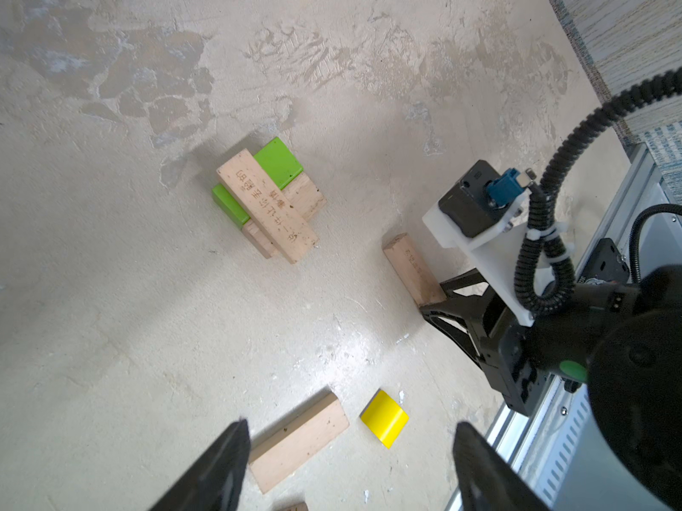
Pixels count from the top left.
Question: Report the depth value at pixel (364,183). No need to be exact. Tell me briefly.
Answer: Close to 11 inches.

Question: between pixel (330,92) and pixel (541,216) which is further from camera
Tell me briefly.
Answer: It's pixel (330,92).

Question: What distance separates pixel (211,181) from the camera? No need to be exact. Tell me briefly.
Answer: 9 inches or so.

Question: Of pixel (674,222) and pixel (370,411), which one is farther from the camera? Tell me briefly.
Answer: Pixel (674,222) is further.

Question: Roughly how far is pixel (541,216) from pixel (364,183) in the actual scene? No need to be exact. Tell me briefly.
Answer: Somewhere around 6 inches.

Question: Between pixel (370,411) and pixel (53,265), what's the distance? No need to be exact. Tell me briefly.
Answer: About 10 inches, straight-line.

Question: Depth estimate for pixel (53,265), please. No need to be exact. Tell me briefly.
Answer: Maybe 7 inches.

